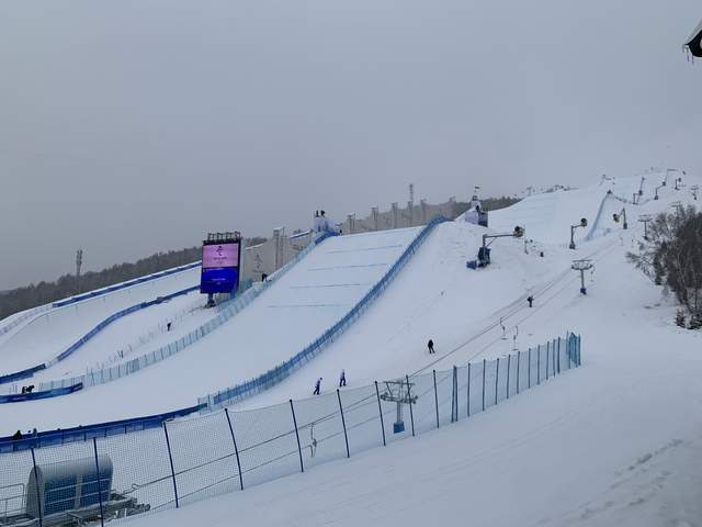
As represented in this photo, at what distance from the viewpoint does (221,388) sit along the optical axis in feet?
97.1

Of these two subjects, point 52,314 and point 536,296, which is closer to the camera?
point 536,296

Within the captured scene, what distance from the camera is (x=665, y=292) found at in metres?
37.2

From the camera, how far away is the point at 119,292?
5731cm

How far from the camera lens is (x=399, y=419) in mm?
14492

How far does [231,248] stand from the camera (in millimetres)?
49906

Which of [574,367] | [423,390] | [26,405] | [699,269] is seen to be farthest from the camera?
[699,269]

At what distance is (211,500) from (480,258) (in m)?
37.6

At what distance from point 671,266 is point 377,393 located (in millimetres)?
30948

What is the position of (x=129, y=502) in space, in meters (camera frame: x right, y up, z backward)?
(-4.39, -4.74, -10.48)

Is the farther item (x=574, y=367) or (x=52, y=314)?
(x=52, y=314)

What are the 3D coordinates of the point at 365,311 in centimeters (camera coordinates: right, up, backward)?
(109, -352, -3888)

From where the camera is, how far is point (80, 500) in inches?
402

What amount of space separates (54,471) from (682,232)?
129 ft

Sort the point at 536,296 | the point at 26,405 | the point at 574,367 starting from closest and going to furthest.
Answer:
the point at 574,367 → the point at 26,405 → the point at 536,296

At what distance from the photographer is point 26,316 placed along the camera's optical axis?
1983 inches

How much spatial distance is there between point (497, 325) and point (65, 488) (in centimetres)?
2906

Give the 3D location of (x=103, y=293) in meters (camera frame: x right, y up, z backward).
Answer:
(-26.63, -3.25, -56.78)

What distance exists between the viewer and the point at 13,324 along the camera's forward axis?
49.0m

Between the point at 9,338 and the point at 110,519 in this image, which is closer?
the point at 110,519

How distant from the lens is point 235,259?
4950 cm

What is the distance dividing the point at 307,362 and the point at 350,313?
21.8 feet

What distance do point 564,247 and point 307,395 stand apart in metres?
46.7
